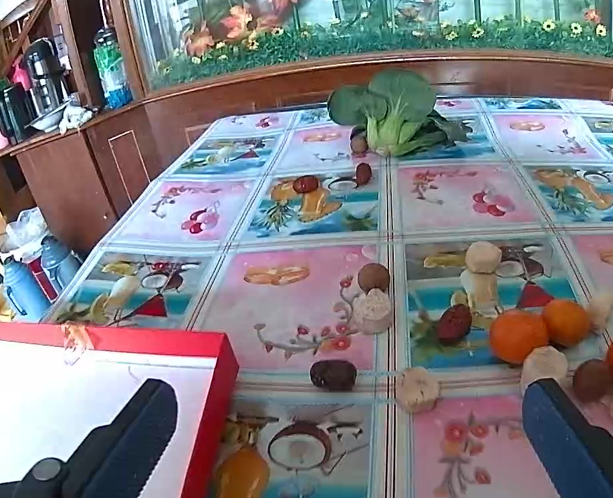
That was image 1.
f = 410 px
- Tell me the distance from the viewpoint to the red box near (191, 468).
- 16.0 cm
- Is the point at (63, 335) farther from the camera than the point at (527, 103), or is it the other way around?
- The point at (527, 103)
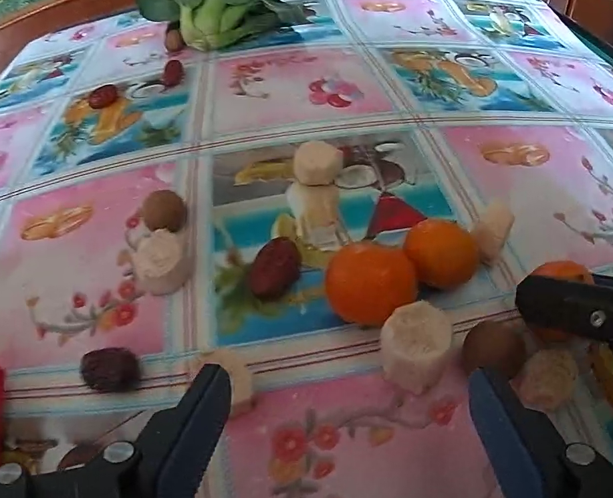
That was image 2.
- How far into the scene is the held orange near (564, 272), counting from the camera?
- 13.1 cm
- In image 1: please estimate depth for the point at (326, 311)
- 28.1 cm
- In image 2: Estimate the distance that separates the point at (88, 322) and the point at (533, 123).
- 31.0 cm
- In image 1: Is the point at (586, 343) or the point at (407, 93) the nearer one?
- The point at (586, 343)
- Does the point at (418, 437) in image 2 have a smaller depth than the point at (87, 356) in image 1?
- Yes
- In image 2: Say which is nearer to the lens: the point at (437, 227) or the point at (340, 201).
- The point at (437, 227)
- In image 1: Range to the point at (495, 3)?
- 109.2 cm
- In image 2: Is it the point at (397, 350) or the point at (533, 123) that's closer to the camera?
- The point at (397, 350)
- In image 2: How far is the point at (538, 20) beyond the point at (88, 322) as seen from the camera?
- 26.0 cm
